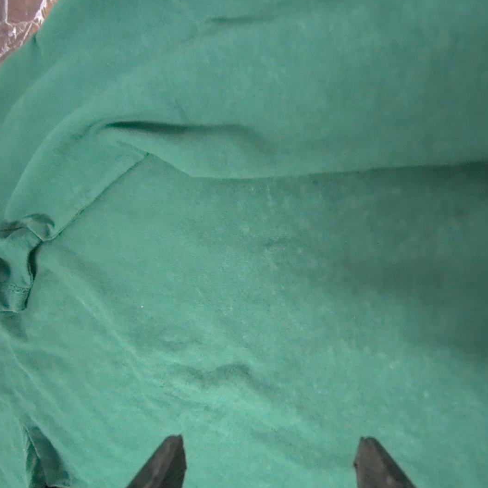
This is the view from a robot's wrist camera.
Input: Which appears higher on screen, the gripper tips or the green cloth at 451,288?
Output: the green cloth at 451,288
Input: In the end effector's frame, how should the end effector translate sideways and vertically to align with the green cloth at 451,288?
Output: right: 2.9 in, up: 1.1 in
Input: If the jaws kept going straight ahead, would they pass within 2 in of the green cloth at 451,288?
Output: nope
